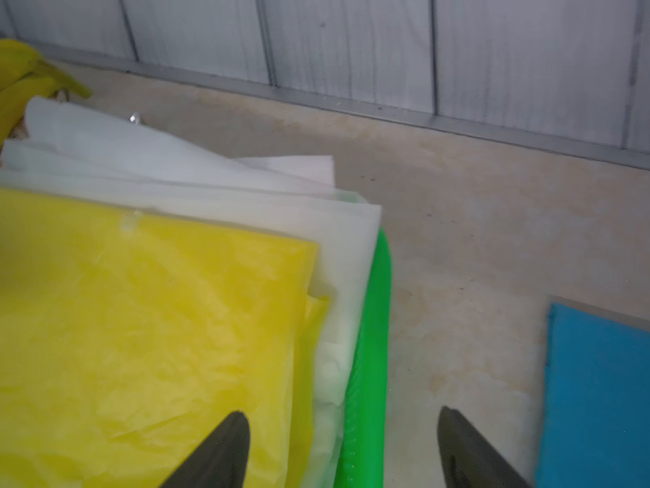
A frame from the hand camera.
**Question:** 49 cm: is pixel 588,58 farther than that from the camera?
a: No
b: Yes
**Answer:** a

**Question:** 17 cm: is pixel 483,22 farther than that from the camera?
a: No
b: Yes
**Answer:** b

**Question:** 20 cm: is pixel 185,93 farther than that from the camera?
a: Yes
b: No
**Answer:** a

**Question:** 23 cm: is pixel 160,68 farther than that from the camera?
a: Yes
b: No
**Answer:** a

